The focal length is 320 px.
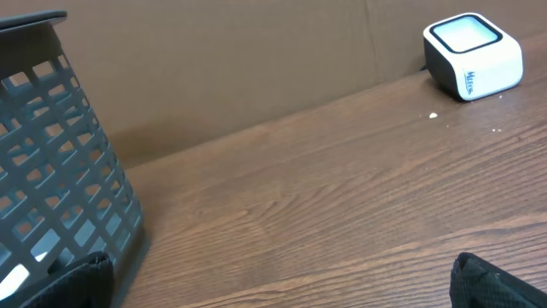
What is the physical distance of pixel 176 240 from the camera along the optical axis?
1.339ft

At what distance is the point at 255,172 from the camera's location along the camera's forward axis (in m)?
0.48

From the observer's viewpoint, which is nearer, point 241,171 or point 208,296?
point 208,296

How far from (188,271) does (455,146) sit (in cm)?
34.2

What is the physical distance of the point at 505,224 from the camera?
0.886 feet

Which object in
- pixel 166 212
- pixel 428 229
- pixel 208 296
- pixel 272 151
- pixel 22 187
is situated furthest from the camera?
pixel 272 151

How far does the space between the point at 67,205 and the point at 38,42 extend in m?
0.15

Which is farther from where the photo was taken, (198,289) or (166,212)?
(166,212)

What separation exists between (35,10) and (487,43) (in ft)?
2.33

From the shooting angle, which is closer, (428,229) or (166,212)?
(428,229)

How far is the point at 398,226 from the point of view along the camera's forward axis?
30.7 centimetres

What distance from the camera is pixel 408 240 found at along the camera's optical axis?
0.952 feet

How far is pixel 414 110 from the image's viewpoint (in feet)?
1.57

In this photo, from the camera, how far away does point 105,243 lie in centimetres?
31.9

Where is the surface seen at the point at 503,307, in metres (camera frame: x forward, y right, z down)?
(0.068, 0.050, 0.033)

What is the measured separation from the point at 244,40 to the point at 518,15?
482 mm

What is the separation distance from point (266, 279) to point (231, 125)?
39.0cm

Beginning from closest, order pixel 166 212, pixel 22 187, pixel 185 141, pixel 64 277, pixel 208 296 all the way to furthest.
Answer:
pixel 64 277 < pixel 22 187 < pixel 208 296 < pixel 166 212 < pixel 185 141

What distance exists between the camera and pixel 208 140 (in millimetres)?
667

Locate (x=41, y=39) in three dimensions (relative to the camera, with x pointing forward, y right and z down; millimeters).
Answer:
(292, -210, -104)

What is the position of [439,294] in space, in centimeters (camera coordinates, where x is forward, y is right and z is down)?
(24.0, 12.7, 10.7)

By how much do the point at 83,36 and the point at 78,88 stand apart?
0.954ft

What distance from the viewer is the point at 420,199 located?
1.072 feet
